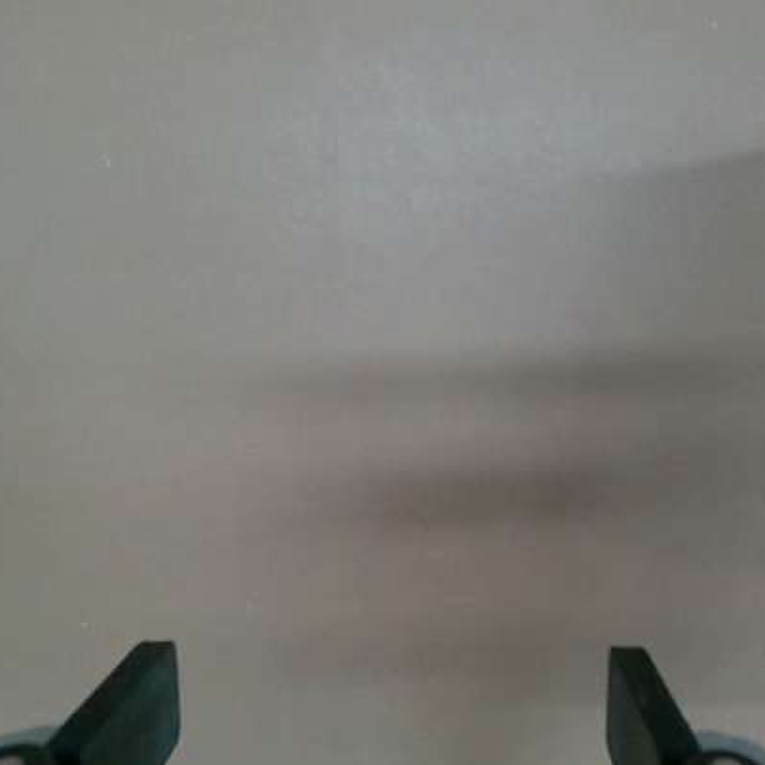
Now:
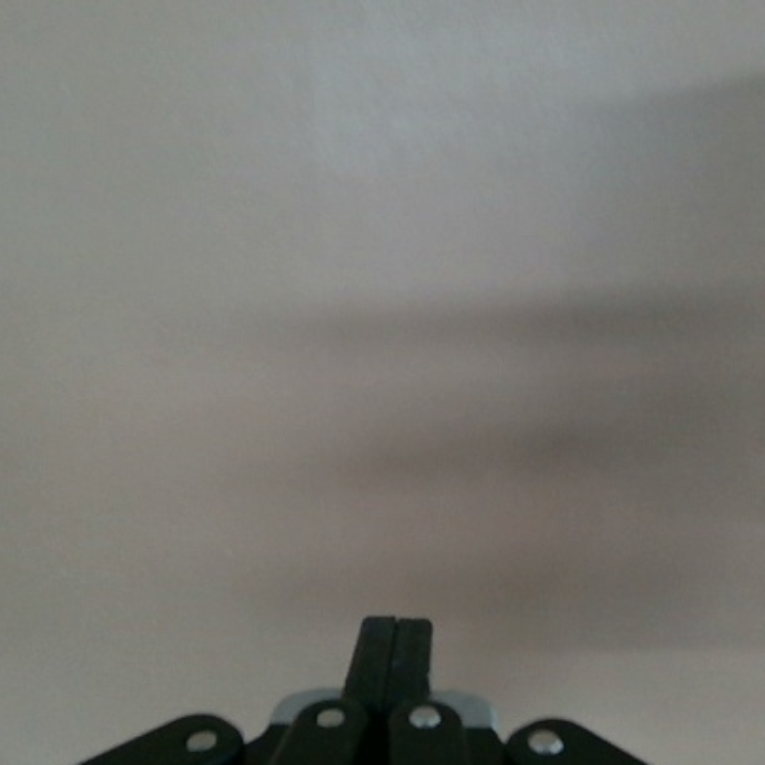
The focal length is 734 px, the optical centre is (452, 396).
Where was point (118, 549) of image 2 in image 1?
[140, 600]
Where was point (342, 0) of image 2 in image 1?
[369, 84]
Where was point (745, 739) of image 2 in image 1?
out of view
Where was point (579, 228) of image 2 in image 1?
[590, 292]
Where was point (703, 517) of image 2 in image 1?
[712, 570]
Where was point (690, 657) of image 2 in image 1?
[702, 711]
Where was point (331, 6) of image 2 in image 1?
[358, 89]
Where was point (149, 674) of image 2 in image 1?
hidden
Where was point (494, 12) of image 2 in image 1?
[509, 94]
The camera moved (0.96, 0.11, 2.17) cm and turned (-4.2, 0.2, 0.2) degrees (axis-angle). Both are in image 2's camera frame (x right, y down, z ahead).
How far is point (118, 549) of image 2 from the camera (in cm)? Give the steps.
In image 1: (140, 600)
Lens distortion: small
With the camera's turn undone = (140, 600) rotated by (4.2, -0.2, -0.2) degrees = (143, 544)
Parallax in x = 143 − 118 = 25 px
Pixels from centre = 143 − 452 = -309 px
Depth = (focal length × move right − pixels from centre × move ahead) ÷ parallax = (734 × 0.96 − (-309) × 2.17) ÷ 25 = (704.64 − (-670.53)) ÷ 25 = 1375.17 ÷ 25 = 55.0 cm
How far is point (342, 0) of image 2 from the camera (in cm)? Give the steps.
In image 1: (369, 84)
Lens distortion: small
With the camera's turn undone = (369, 84) rotated by (4.2, -0.2, -0.2) degrees = (362, 18)
Parallax in x = 362 − 342 = 20 px
Pixels from centre = 362 − 452 = -90 px
Depth = (focal length × move right − pixels from centre × move ahead) ÷ parallax = (734 × 0.96 − (-90) × 2.17) ÷ 20 = (704.64 − (-195.3)) ÷ 20 = 899.94 ÷ 20 = 45.0 cm
